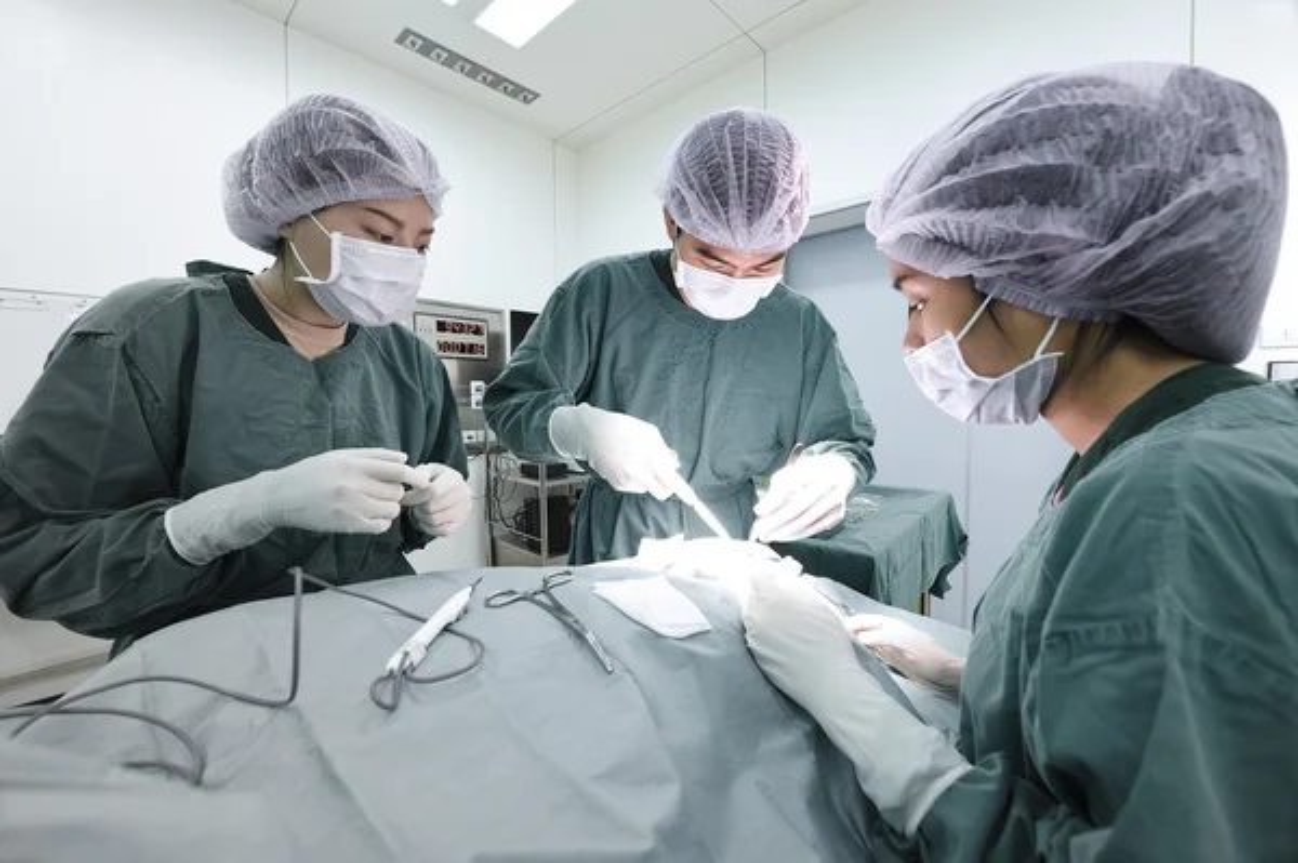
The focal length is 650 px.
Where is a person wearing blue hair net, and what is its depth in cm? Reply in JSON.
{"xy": [697, 364], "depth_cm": 94.6}
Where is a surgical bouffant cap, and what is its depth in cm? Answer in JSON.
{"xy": [1106, 202], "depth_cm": 46.1}
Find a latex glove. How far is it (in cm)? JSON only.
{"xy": [849, 701], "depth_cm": 50.8}
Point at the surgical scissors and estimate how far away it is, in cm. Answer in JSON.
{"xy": [554, 611], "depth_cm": 62.7}
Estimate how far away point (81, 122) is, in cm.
136.3
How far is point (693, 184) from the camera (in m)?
0.807
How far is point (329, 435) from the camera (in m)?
0.742
